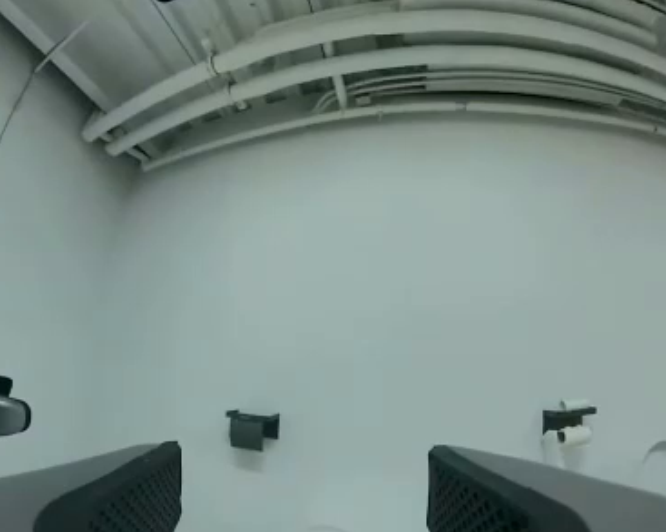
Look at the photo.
the spot at pixel <260, 289> distance from lens: 112.8 centimetres.
straight-line distance the spot at pixel <418, 262> to the spot at pixel <260, 289>: 65.2 centimetres.
the spot at pixel <93, 267> distance from lens: 127.5 centimetres.
the spot at pixel <294, 460> z distance from camera: 81.8 centimetres.
